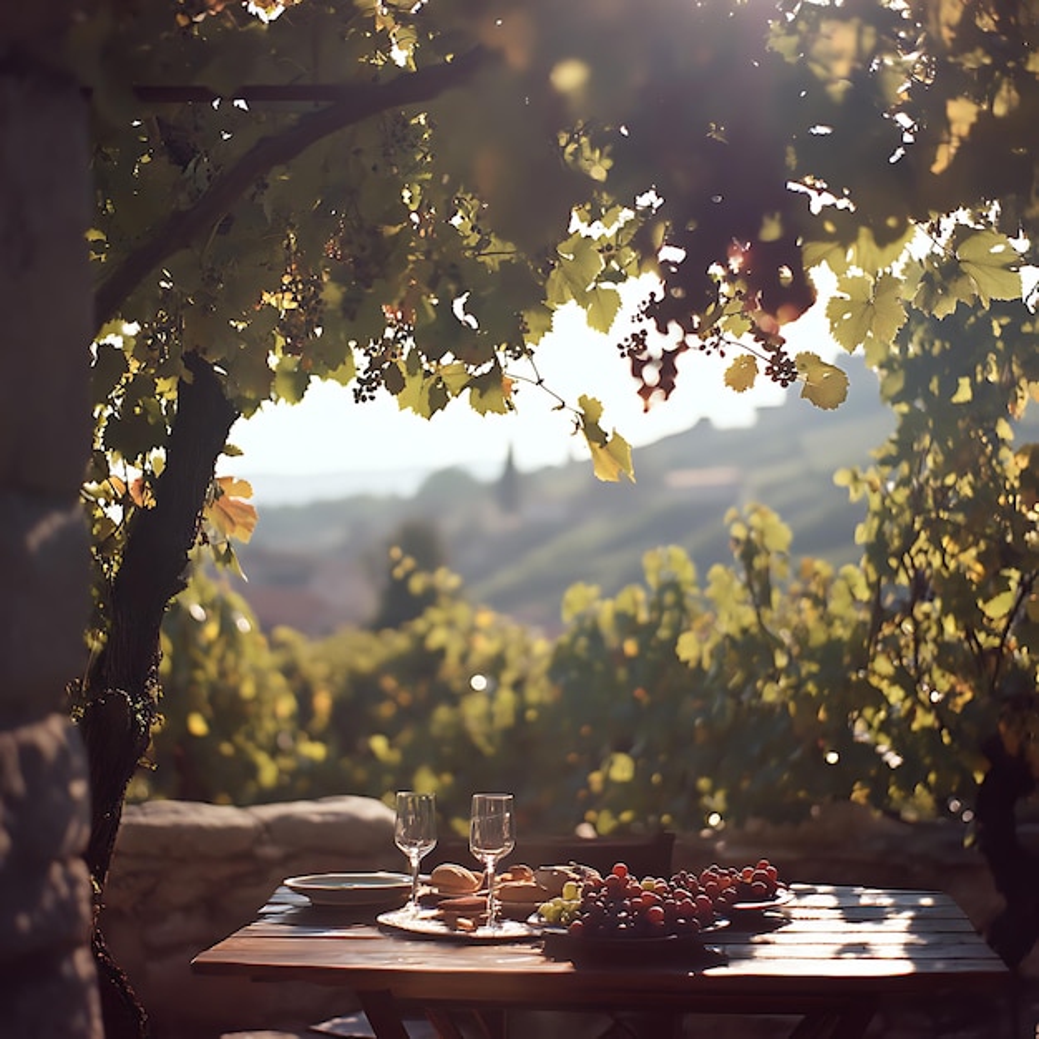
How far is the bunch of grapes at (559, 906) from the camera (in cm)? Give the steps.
Opposite edges: (539, 922), (582, 884)
Actual size ≈ 10.0 cm
Size in pixels = √((582 - 539)² + (922 - 884)²) = 57 px
Focal length ≈ 1480 px
Depth = focal length · actual size / size in pixels = 1480 · 10.0 / 57 = 259.6 cm
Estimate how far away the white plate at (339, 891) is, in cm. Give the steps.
Opposite edges: (284, 885), (411, 885)
Actual size ≈ 24.2 cm
Size in pixels = 411 - 284 = 127 px
Depth = focal length · actual size / size in pixels = 1480 · 24.2 / 127 = 282.0 cm
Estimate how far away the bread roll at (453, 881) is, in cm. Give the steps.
Opposite edges: (430, 876), (481, 886)
Actual size ≈ 10.3 cm
Size in pixels = √((481 - 430)² + (886 - 876)²) = 52 px
Depth = focal length · actual size / size in pixels = 1480 · 10.3 / 52 = 293.2 cm
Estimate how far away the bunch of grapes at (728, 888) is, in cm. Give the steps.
Opposite edges: (670, 882), (777, 870)
Actual size ≈ 20.1 cm
Size in pixels = √((777 - 670)² + (882 - 870)²) = 108 px
Depth = focal length · actual size / size in pixels = 1480 · 20.1 / 108 = 275.4 cm
